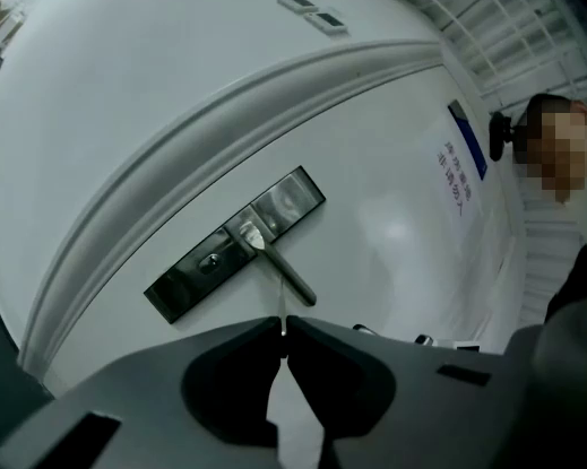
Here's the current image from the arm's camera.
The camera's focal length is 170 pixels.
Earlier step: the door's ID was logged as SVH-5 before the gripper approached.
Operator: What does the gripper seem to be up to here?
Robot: Reaching for a door handle, probably to open the door.
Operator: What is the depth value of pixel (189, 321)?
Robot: 9.2 in.
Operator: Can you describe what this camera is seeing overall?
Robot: A wide, distorted view shows a white door with a dark metal plate, a lever handle and a keyhole, set beside a white frame. The dark jaws of a gripper reach in from the bottom, close to the handle. At the right edge there is a person whose face is pixelated, near a paper with writing on the door.
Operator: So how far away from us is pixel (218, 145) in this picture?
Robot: 8.9 in.
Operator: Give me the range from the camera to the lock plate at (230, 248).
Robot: 9.5 in.
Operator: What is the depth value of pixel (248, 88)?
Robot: 8.6 in.
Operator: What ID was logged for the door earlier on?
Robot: The door's ID was logged as SVH-5.
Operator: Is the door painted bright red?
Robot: No, the door is white.
